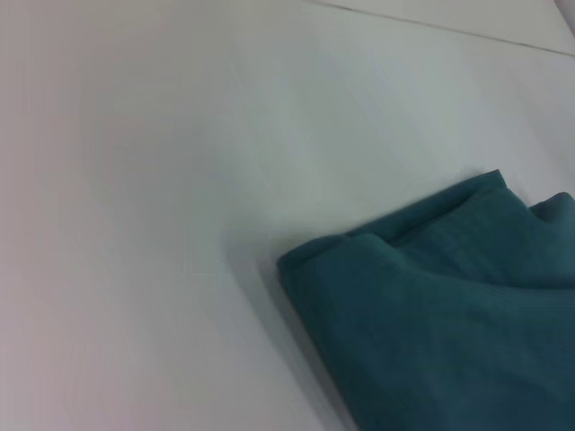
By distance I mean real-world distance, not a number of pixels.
Straight-line distance, pixel (x=16, y=413) to pixel (x=77, y=232): 7.0 cm.
As the crow flies, pixel (x=85, y=41) to pixel (x=531, y=32) is 53.4 cm.
In this image, the depth of pixel (x=85, y=41) is roughly 26.2 cm.
